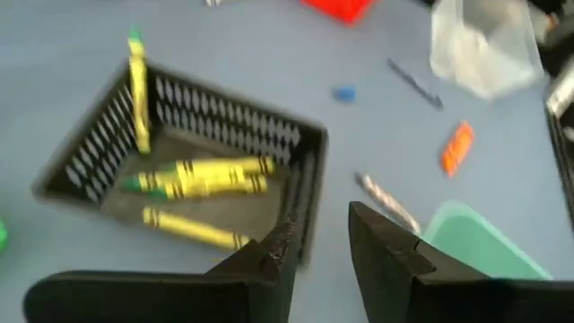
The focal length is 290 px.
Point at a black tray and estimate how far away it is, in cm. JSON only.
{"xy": [210, 124], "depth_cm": 23.6}
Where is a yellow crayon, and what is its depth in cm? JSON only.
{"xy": [174, 223], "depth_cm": 20.1}
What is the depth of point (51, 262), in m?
0.18
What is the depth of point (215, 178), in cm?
22.8
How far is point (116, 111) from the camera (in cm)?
19.4
